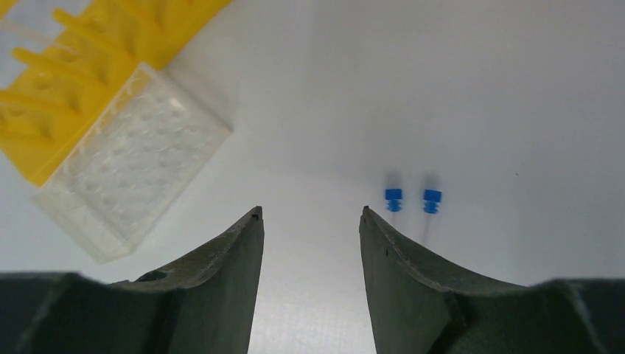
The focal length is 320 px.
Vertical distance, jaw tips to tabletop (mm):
100
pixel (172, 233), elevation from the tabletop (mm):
0
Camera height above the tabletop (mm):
249
